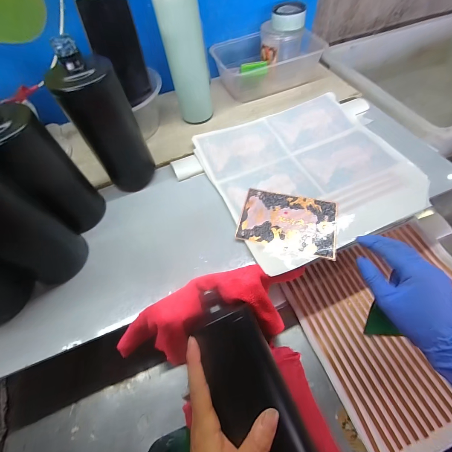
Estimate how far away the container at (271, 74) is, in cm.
52.0
